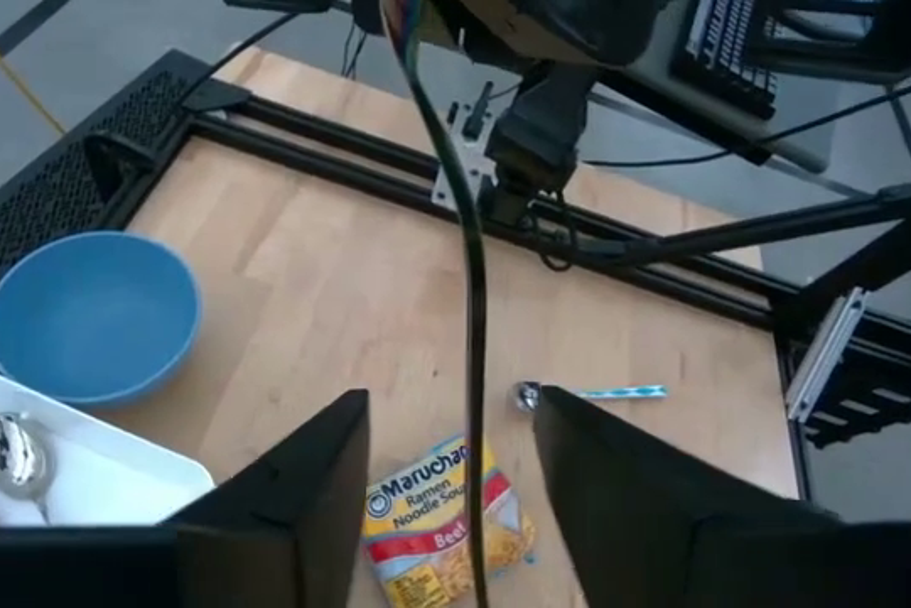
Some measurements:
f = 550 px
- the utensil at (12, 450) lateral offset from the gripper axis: left 0.288 m
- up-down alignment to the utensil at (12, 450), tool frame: down 0.172 m
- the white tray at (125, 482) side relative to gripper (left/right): left
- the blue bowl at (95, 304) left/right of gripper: left
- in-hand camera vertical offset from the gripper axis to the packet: down 0.234 m
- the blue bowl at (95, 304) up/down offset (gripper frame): down 0.100 m
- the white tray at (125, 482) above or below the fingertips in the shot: below
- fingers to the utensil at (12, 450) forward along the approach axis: 0.234 m
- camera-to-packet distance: 0.411 m
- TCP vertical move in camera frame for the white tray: down
